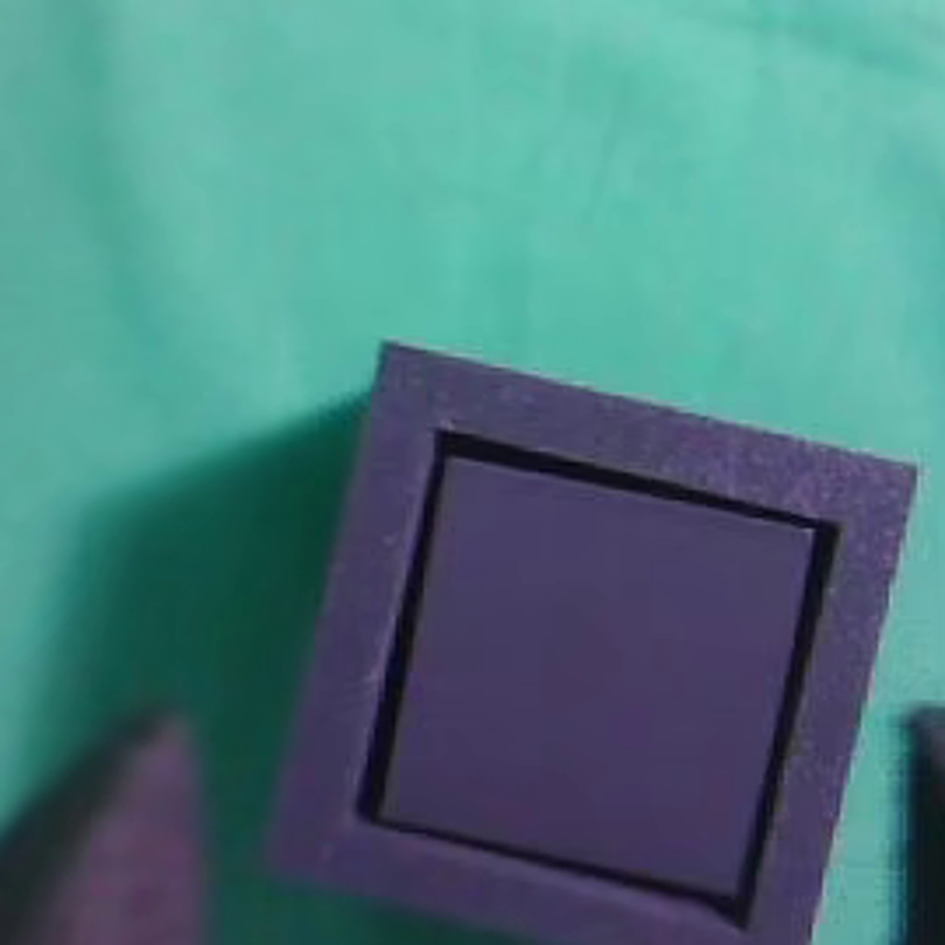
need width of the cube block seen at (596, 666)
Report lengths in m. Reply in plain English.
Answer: A gripper closing on the cube block seen at (596, 666) needs an opening of about 0.077 m.
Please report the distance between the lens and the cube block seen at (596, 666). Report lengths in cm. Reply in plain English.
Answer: The range from the camera to the cube block seen at (596, 666) is 24.5 cm.
